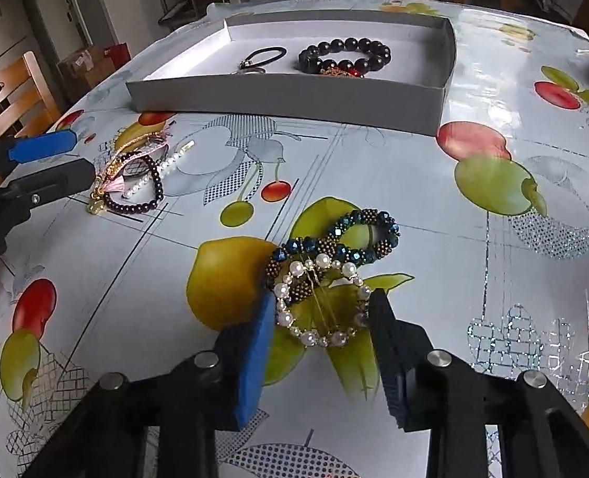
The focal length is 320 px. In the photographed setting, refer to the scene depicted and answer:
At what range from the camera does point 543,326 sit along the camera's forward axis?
0.345ft

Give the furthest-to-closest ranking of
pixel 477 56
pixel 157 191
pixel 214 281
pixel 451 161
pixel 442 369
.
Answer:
pixel 477 56 > pixel 157 191 > pixel 451 161 > pixel 214 281 > pixel 442 369

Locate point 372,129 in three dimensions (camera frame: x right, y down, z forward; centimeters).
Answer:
(5.2, -7.3, 20.4)

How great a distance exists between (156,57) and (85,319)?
0.450m

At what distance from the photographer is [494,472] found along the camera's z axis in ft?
0.254

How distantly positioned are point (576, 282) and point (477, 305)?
6.0 cm

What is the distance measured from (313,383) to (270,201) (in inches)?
3.97

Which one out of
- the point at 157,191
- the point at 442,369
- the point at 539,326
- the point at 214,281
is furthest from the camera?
the point at 157,191

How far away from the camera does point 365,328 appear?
0.125m

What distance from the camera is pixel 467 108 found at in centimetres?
20.5

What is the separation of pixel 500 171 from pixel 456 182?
0.033 m

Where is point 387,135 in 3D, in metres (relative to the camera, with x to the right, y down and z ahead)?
(0.060, -0.068, 0.198)

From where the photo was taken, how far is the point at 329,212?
0.166 metres

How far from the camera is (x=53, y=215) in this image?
0.717ft

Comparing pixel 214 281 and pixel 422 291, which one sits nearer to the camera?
pixel 422 291

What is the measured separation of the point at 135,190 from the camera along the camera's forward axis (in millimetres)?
209

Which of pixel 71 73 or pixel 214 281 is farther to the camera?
pixel 71 73

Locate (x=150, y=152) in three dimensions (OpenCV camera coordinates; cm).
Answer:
(-11.9, -6.9, 23.8)

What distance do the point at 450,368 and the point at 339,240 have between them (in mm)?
91

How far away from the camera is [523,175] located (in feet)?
0.514

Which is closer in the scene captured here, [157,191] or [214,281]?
[214,281]

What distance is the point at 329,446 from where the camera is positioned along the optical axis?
99mm
